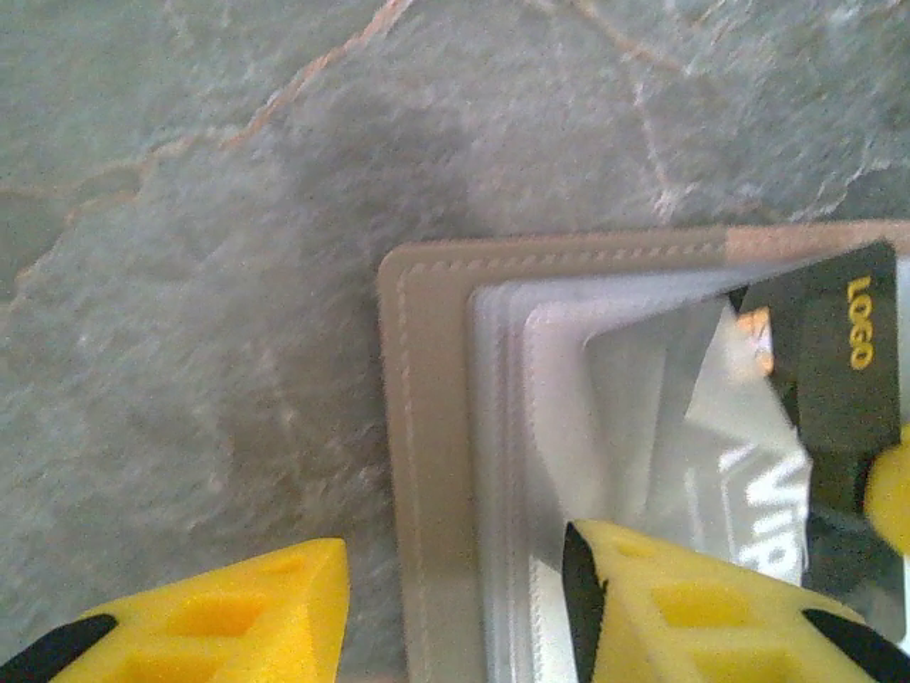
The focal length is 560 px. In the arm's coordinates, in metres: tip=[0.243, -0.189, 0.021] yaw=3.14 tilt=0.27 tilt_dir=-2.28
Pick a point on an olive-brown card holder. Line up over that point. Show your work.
Olive-brown card holder: pixel (428, 471)
Spot straight below the gripper: (445, 516)
Gap right in the image ≈ -0.002 m
Gap up in the image ≈ 0.009 m
Image right, in the arm's axes = (cos(yaw), sin(yaw)) = (cos(3.14), sin(3.14)) = (-1.000, 0.002)
Image up, in the arm's axes = (-sin(yaw), cos(yaw)) = (-0.002, -1.000)
Move = gap right × image right + gap up × image up = -0.002 × (-1.000, 0.002) + 0.009 × (-0.002, -1.000) = (0.002, -0.009) m
Target = tip + move = (0.243, -0.189) + (0.002, -0.009) = (0.245, -0.198) m
Distance to move = √(0.002² + (-0.009)²) = 0.009 m
Lined up to begin with (within 0.02 m)? 0.009 < 0.02, so yes
